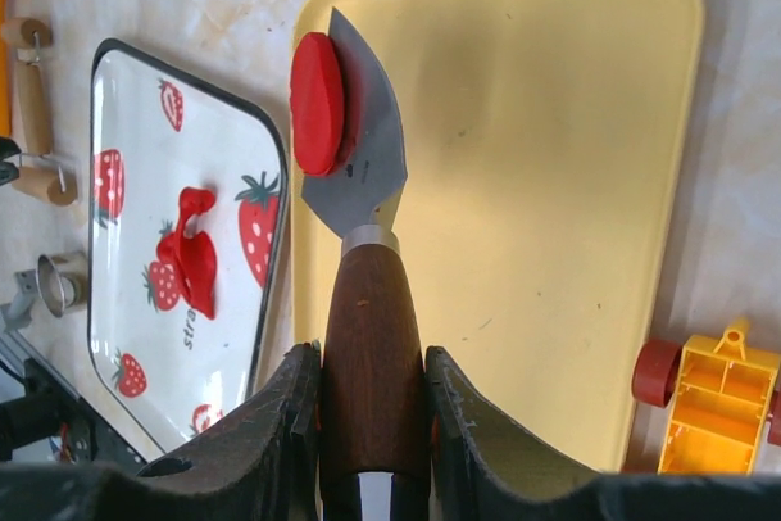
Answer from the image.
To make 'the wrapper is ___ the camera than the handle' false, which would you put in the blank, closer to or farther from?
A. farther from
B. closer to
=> B
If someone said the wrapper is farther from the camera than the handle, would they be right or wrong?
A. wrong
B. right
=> B
